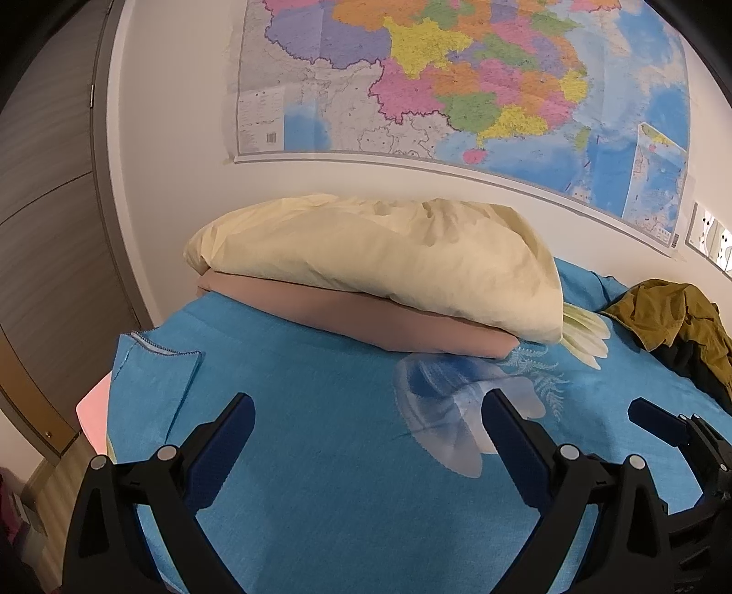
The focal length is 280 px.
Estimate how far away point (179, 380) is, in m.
0.23
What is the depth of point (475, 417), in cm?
21.7
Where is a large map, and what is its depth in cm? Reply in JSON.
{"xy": [458, 82], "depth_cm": 29.4}
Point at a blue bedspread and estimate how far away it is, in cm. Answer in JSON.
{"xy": [320, 457], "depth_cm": 18.9}
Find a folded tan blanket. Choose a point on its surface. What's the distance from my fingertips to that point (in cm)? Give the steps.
Where the fingertips would meet: pixel (366, 390), depth: about 13.1 cm
Folded tan blanket: pixel (366, 320), depth: about 28.6 cm
Ahead = object depth - fingertip depth = 28.6 - 13.1 = 15.5 cm
Right of the fingertips: about 0.0 cm
Down from the fingertips: about -3.1 cm
Distance = sqrt(ahead^2 + right^2 + down^2) = sqrt(15.5^2 + 0.0^2 + (-3.1)^2) = 15.8 cm
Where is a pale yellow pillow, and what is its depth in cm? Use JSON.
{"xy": [379, 260], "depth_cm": 27.6}
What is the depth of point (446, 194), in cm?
41.1
